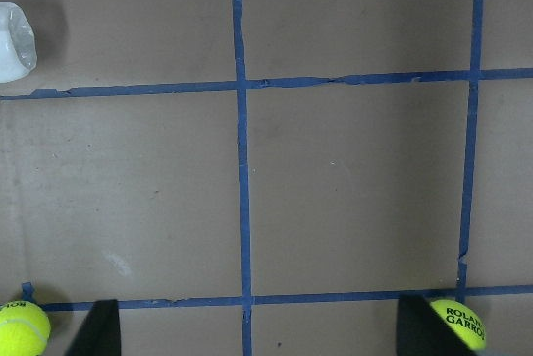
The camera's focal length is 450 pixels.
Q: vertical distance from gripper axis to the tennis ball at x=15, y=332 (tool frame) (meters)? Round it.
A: 0.16 meters down.
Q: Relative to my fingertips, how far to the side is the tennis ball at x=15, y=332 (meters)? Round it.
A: 0.22 meters to the left.
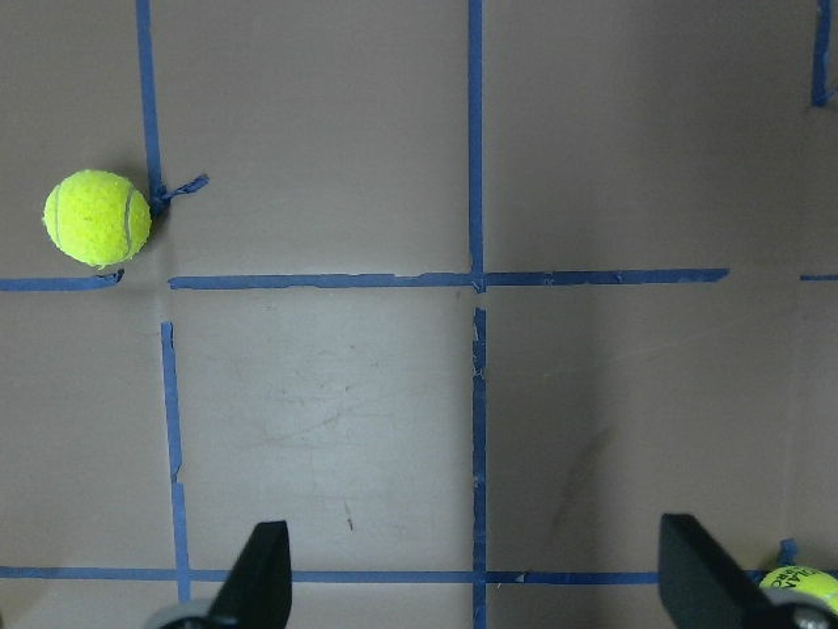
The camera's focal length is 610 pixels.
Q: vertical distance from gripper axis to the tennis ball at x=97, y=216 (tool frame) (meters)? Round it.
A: 0.10 meters up.
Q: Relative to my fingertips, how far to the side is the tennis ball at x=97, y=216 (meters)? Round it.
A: 0.23 meters to the left.
